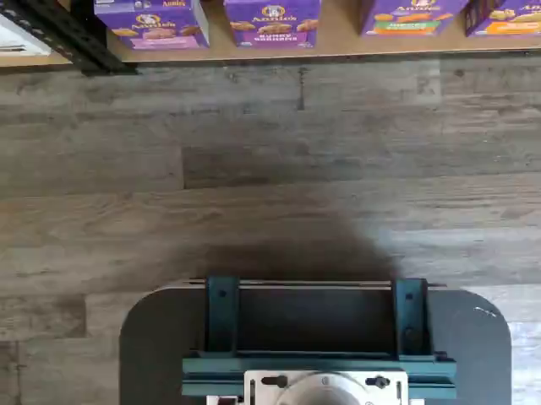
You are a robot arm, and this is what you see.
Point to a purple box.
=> (152, 21)
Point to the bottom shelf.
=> (338, 44)
